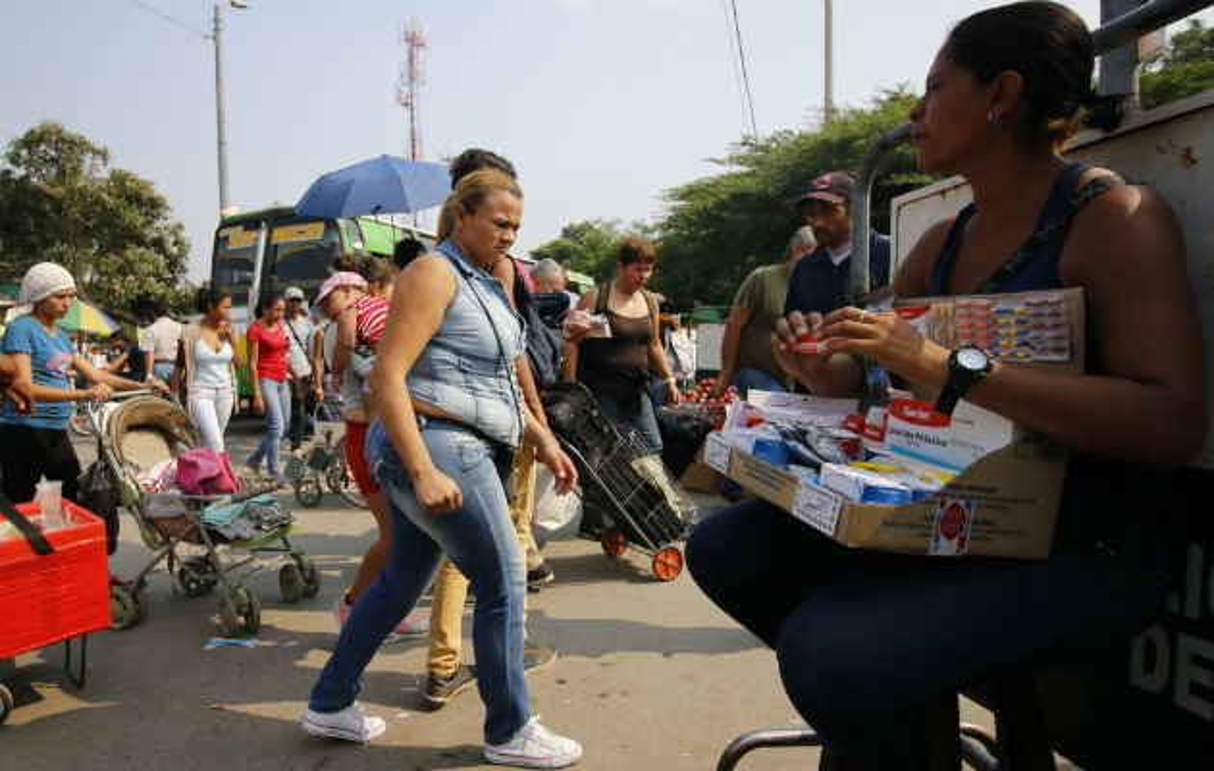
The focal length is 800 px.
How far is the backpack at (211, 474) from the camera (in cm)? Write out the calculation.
Endpoints: (175, 478), (237, 478)
Physical span: about 32.5 cm
Span in the image = 237 - 175 = 62 px
Distance = focal length * physical span / span in the image = 800 * 32.5 / 62 = 419.4 cm
